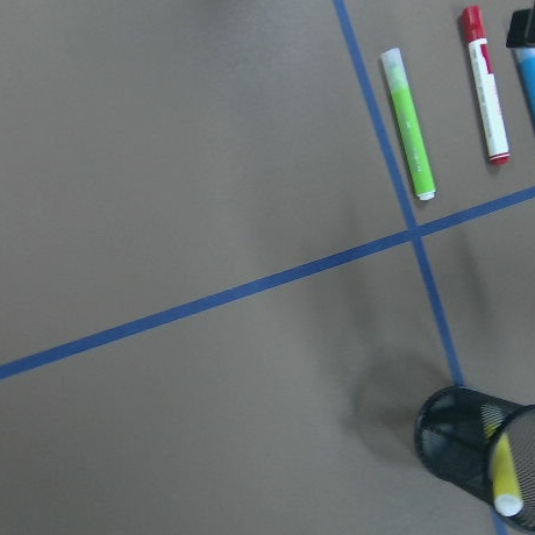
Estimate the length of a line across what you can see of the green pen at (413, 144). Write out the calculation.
Real span ~ 13.5 cm
Edges: (390, 50), (427, 199)
Apparent span = sqrt((427 - 390)**2 + (199 - 50)**2) = 154 px
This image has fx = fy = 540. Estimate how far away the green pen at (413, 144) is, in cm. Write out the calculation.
Distance = focal length * real span / apparent span = 540 * 13.5 / 154 = 47.3 cm
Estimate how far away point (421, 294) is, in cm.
47.2
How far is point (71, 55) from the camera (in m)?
0.423
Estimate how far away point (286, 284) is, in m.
0.448
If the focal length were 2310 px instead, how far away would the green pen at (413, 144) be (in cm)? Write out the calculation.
Distance = focal length * real span / apparent span = 2310 * 13.5 / 154 = 202.5 cm
